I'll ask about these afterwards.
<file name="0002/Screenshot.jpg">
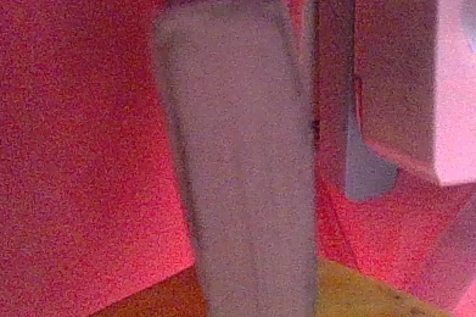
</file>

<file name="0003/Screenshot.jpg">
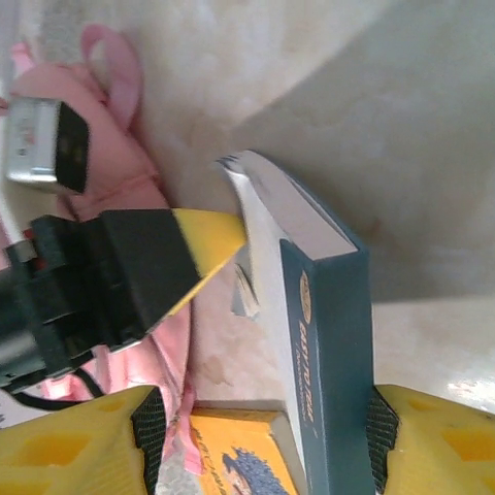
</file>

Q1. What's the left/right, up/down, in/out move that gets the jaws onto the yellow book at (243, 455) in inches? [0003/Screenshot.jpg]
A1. 0.6 inches to the left, 8.1 inches down and 5.7 inches forward from the fingertips.

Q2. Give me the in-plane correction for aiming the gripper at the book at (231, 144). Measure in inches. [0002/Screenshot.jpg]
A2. Move 0.2 inches to the left and 1.9 inches up.

